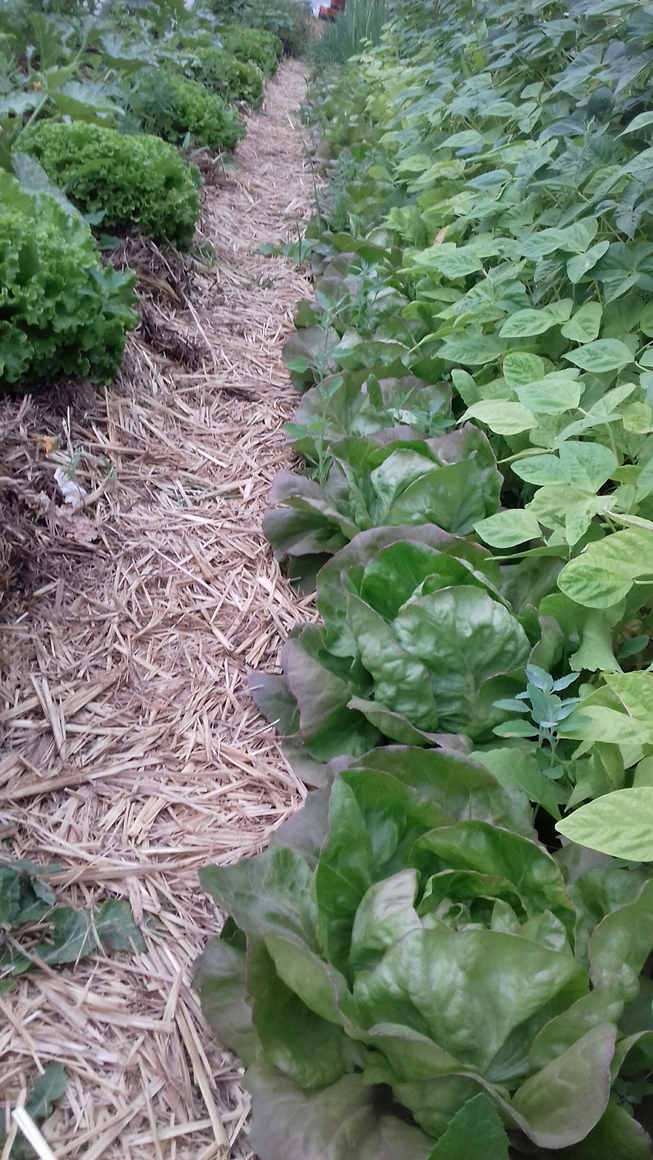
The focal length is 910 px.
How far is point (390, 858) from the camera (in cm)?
69.6
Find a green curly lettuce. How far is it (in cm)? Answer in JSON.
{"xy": [119, 176], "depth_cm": 155.2}
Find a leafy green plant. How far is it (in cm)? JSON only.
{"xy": [402, 646], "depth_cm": 80.0}
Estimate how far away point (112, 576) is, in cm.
111.5
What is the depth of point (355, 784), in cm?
69.1
